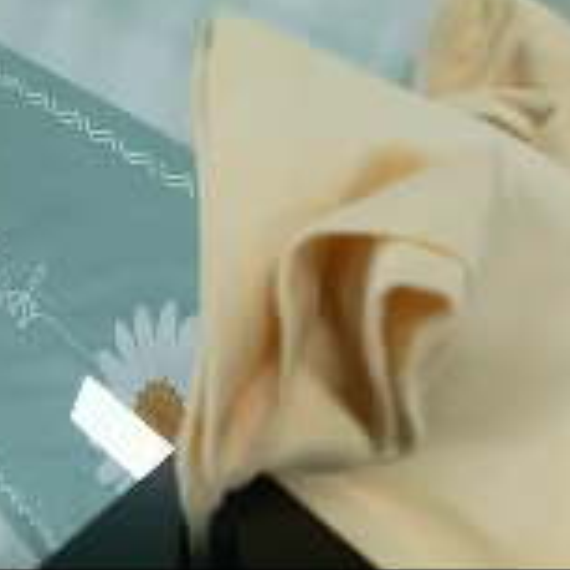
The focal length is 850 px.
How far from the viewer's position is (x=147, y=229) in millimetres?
478

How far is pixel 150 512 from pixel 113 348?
0.35 meters

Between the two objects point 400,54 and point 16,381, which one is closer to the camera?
point 400,54

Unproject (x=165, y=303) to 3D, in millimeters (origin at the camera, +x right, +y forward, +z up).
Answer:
(-66, 466, -10)

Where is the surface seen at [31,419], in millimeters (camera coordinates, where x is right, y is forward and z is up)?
(-165, 544, -88)

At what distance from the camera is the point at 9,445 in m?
0.56

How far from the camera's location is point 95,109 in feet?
1.68

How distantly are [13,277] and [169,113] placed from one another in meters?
0.18

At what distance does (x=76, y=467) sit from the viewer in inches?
20.14

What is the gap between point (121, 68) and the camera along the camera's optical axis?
1.636 feet

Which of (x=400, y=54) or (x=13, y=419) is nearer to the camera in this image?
(x=400, y=54)

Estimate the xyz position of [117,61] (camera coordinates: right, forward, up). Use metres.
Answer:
(-0.099, 0.501, 0.133)

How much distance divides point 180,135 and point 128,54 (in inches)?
2.79

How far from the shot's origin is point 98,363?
502 millimetres

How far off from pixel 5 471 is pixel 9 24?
0.31m

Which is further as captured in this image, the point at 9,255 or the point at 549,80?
the point at 9,255

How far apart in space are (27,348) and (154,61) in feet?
0.67

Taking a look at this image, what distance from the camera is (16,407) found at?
55.5 cm

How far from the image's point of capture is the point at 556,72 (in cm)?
31.7

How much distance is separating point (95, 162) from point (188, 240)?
97mm

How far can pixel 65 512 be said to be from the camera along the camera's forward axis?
0.52 metres
